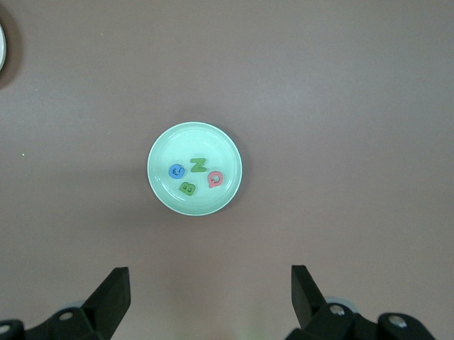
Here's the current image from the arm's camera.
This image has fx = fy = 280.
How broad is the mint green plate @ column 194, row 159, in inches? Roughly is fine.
8 in.
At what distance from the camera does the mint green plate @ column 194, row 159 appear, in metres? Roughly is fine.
0.59 m.
